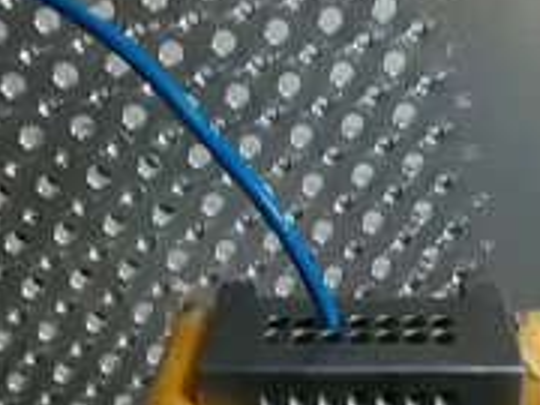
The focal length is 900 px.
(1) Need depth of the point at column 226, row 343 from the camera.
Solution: approx. 128 mm
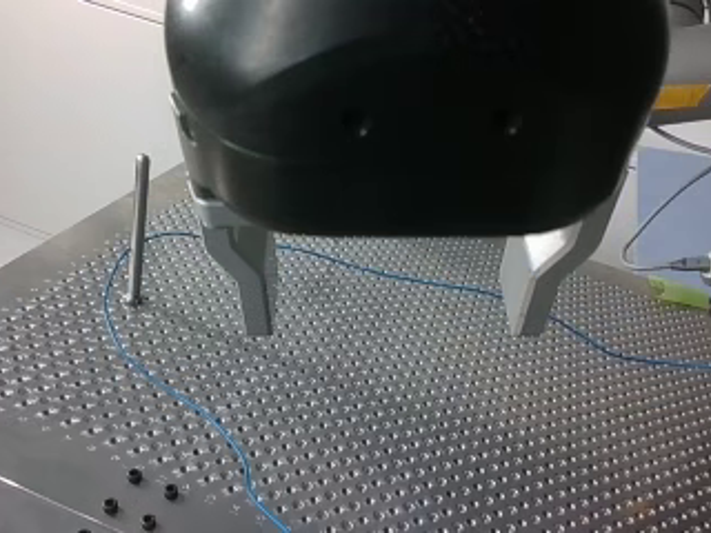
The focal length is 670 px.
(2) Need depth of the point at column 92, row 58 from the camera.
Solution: approx. 1627 mm
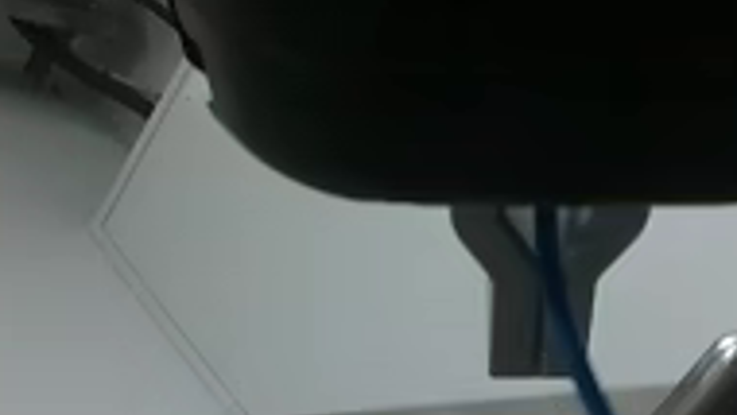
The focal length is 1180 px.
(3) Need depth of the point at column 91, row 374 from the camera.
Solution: approx. 1515 mm
